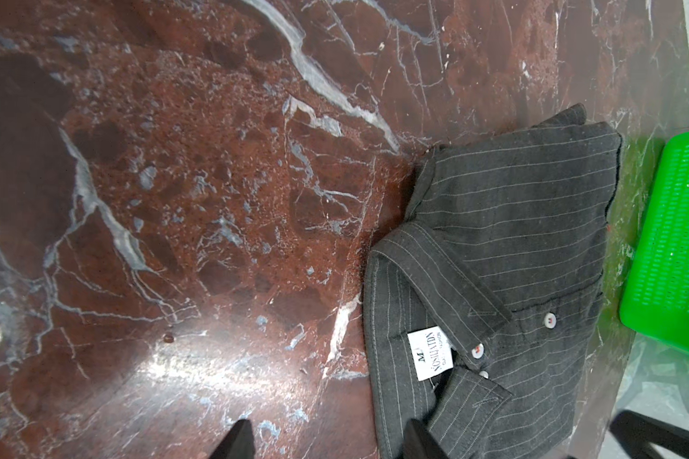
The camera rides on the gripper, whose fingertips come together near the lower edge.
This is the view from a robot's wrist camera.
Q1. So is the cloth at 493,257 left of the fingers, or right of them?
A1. right

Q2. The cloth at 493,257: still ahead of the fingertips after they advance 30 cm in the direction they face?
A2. no

